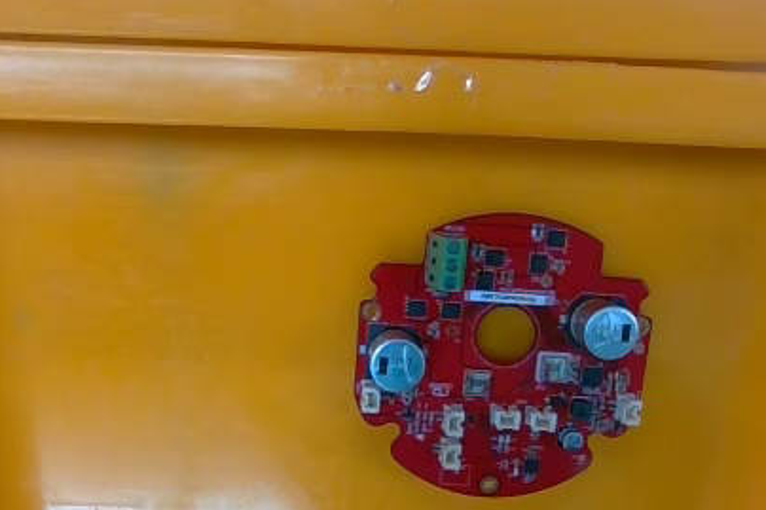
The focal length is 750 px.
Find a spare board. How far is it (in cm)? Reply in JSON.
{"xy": [501, 351], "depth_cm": 23.5}
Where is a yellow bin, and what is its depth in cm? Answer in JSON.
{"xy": [378, 0], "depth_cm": 14.3}
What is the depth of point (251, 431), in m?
0.251
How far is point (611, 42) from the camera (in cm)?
14.6
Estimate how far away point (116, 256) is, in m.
0.227
